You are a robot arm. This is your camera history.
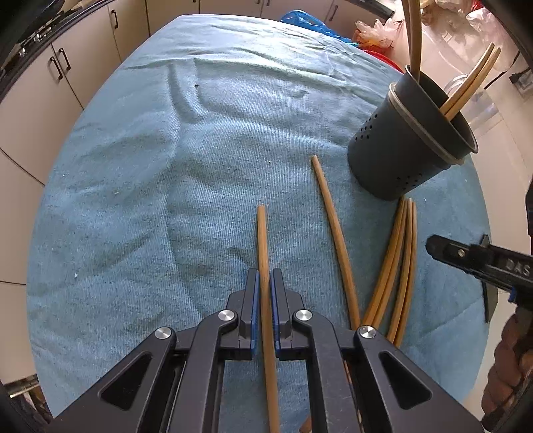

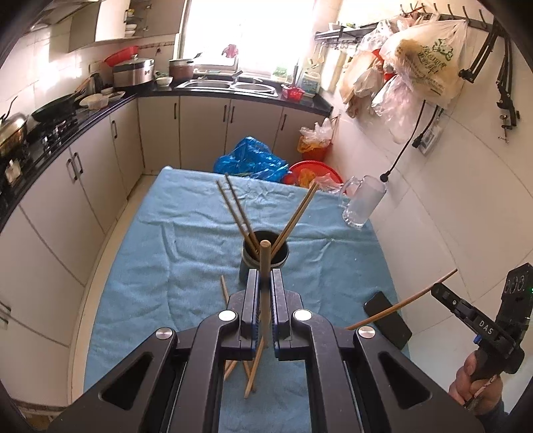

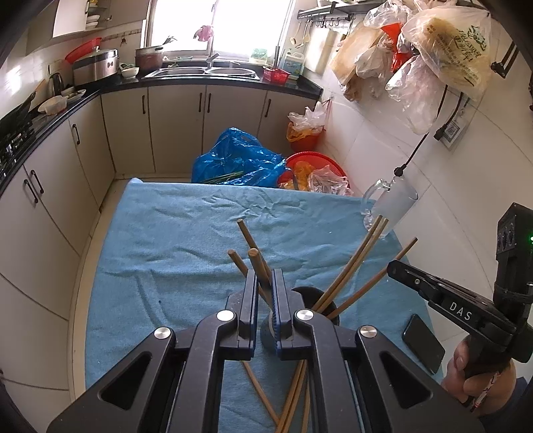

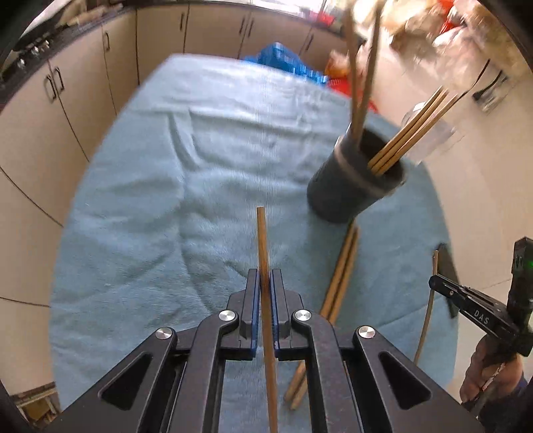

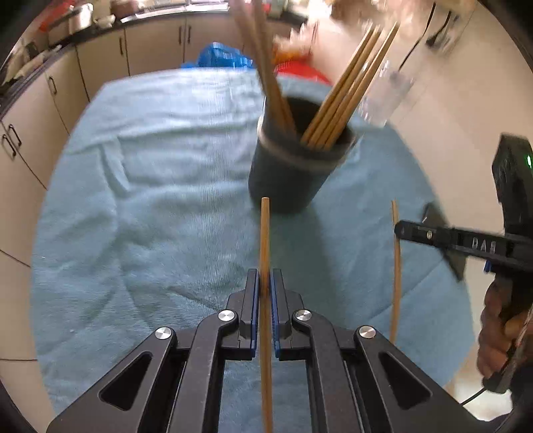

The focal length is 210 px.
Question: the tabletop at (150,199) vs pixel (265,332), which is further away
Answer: the tabletop at (150,199)

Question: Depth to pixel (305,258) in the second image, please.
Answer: 18.9 inches

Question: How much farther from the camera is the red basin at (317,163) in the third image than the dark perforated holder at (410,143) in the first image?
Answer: 30.8 inches

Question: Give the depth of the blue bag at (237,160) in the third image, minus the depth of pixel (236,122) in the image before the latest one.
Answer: 19.3 inches

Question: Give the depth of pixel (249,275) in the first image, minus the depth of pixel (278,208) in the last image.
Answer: -4.1 inches

